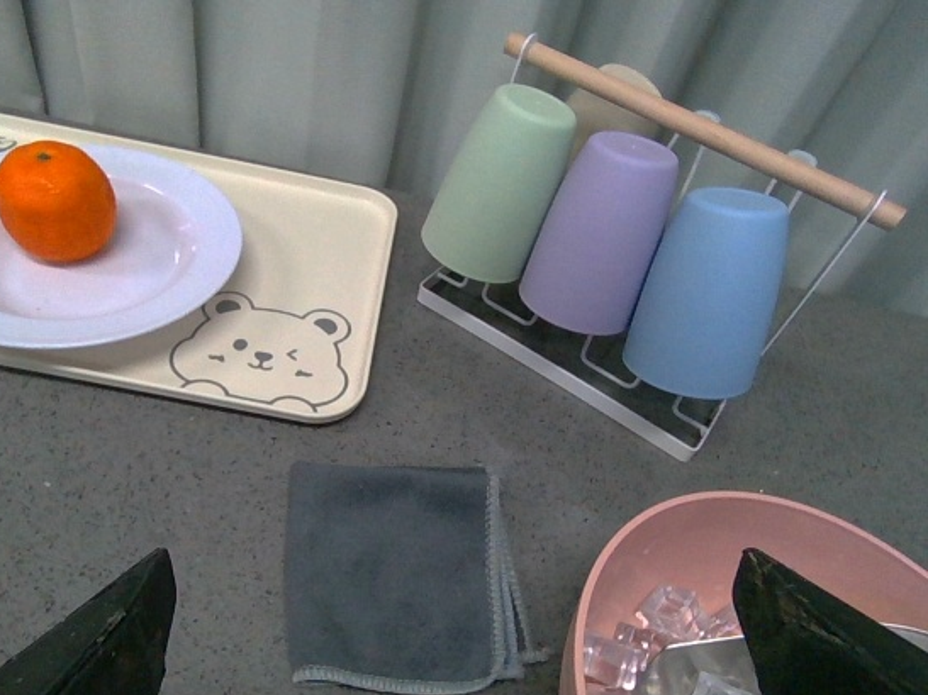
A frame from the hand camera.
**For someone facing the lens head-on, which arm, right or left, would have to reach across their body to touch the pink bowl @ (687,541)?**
right

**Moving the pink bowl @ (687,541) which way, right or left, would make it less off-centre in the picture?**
left

